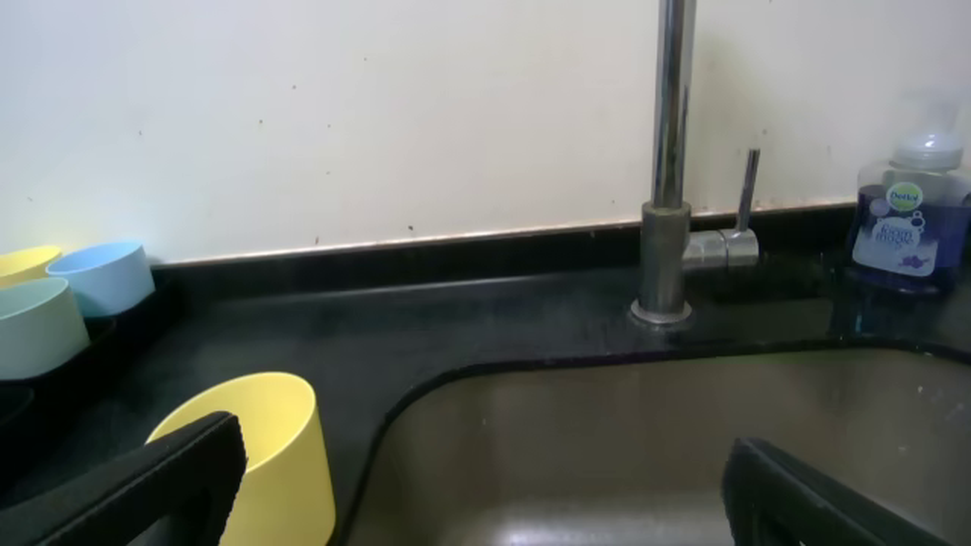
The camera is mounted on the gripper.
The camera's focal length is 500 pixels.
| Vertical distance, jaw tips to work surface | 17 cm |
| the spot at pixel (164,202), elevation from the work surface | 11 cm |
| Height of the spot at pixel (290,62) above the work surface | 22 cm |
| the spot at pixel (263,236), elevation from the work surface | 6 cm |
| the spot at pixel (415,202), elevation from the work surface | 8 cm |
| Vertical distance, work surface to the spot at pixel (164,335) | 0 cm |
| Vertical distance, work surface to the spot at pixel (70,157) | 16 cm |
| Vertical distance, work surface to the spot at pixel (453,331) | 0 cm |
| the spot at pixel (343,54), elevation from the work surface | 22 cm |
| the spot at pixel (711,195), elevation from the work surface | 6 cm |
